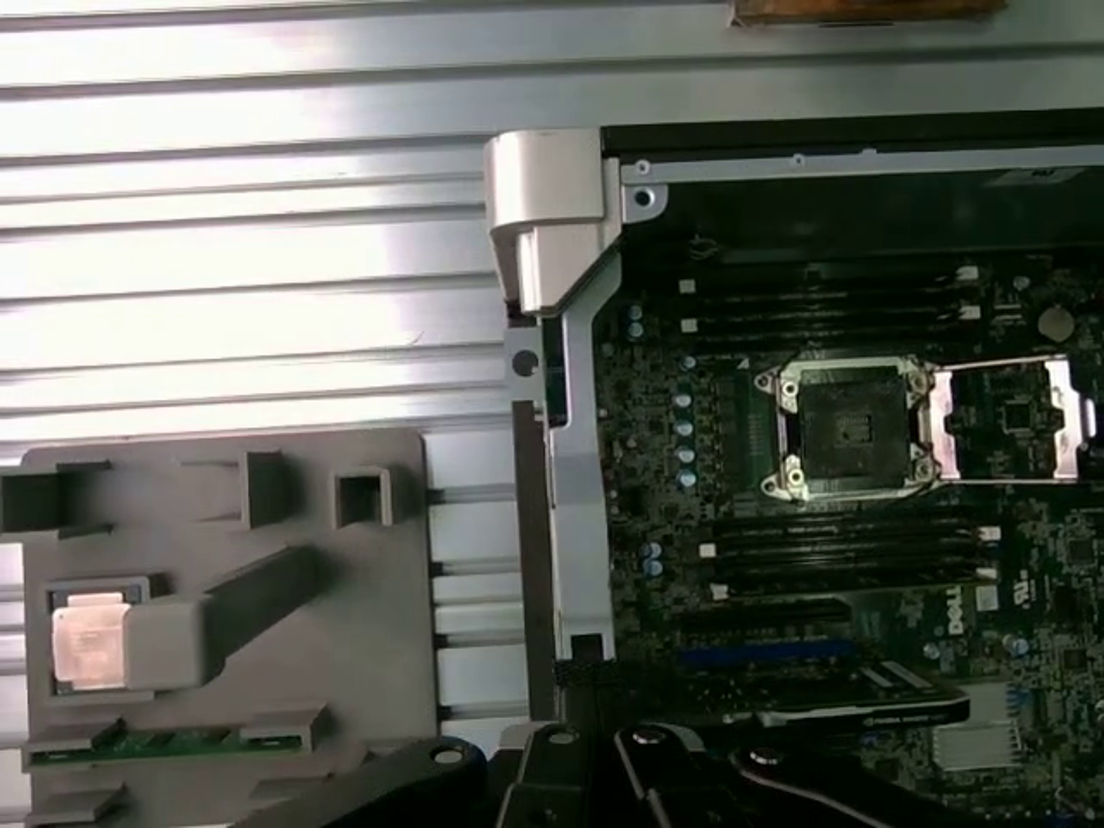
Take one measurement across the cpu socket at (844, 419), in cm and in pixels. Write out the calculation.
Actual size ~ 7.4 cm
Endpoints: (842, 360), (849, 499)
Size in the image = sqrt((849 - 842)**2 + (499 - 360)**2) = 139 px
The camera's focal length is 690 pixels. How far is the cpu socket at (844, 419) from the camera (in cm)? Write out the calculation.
Depth = focal length * actual size / size in the image = 690 * 7.4 / 139 = 36.7 cm
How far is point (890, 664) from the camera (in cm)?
33.0
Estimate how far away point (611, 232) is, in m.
0.22
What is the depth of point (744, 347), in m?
0.36
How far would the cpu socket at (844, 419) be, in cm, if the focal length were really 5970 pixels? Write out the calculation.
Depth = focal length * actual size / size in the image = 5970 * 7.4 / 139 = 317.8 cm
